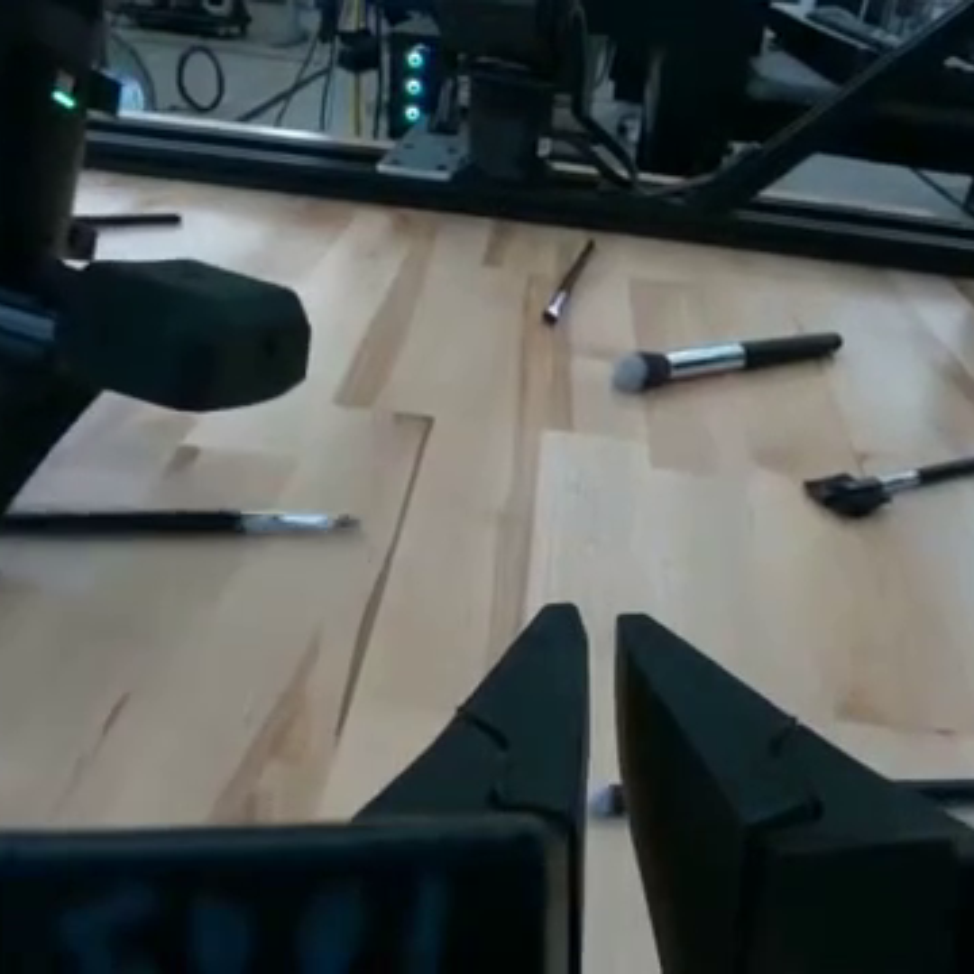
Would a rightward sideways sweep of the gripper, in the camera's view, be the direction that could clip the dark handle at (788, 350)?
yes
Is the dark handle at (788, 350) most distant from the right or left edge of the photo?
left
